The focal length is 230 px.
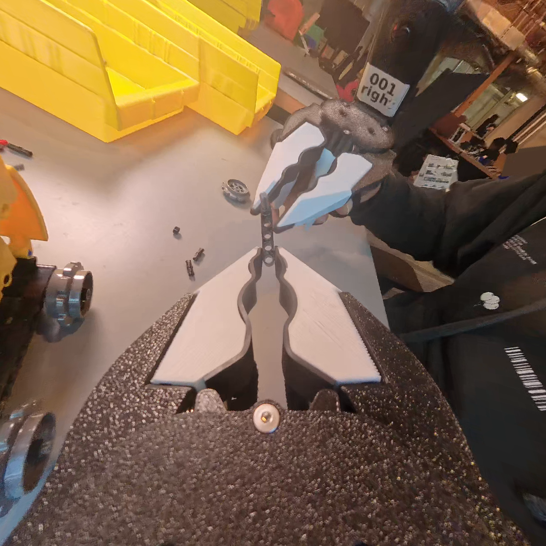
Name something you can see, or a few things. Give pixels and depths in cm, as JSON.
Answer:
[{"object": "black holed beam", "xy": [267, 236], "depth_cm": 15.1}]

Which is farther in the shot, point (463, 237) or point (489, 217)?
point (463, 237)

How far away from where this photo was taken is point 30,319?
12.6 centimetres

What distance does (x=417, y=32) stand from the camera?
5.89 inches

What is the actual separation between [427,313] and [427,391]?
0.868ft

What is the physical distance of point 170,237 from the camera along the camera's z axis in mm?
228

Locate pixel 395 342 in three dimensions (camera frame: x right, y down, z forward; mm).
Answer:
(40, 23, 75)

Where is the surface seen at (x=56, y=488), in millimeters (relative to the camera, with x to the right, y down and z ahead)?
(-42, 42, 45)

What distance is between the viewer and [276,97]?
0.55m

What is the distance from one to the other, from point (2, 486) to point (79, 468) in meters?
0.08

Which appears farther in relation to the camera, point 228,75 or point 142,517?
point 228,75

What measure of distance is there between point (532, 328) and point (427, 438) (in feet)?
0.76

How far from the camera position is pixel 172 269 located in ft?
0.68

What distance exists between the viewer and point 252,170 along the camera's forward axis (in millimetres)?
382

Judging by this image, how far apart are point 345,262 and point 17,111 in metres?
0.41

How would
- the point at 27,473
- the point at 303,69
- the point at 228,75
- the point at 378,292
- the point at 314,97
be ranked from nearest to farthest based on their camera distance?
1. the point at 27,473
2. the point at 378,292
3. the point at 228,75
4. the point at 314,97
5. the point at 303,69

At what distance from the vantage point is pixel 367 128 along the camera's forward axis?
0.20 meters

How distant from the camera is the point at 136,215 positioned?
0.23 metres
